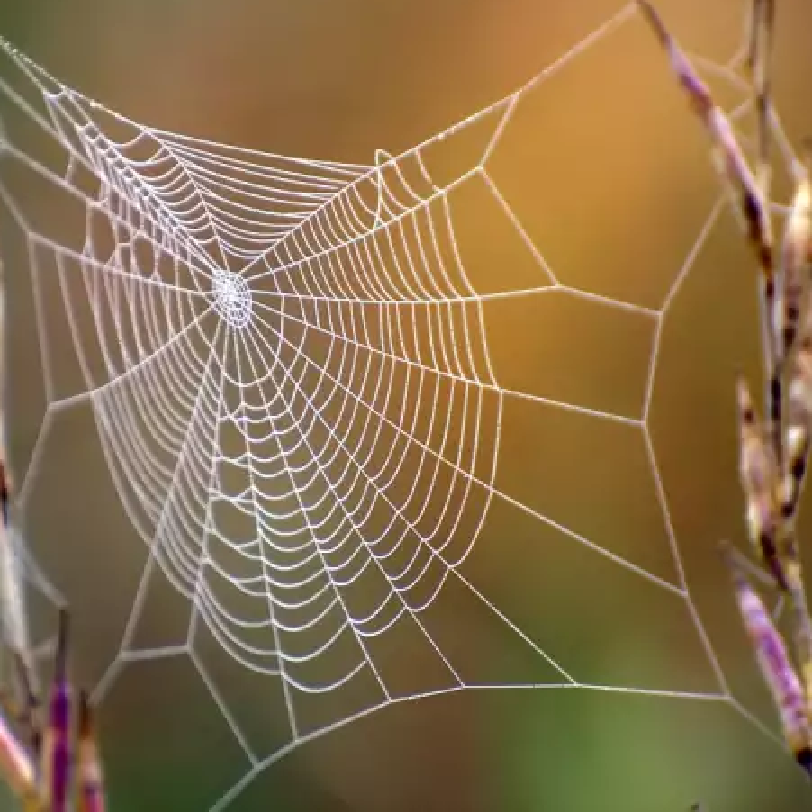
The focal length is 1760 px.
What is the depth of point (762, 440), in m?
0.101
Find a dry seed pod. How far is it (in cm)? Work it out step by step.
Position in the image: (760, 485)
Edge pixels: (742, 380), (782, 587)
Size in the image = sqrt((782 - 742)^2 + (587 - 380)^2) = 211 px
Real size ≈ 1.2 cm
Distance from the camera = focal length * real size / size in the image = 1760 * 1.2 / 211 = 10.0 cm
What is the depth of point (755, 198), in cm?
9.9
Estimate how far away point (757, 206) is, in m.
0.099
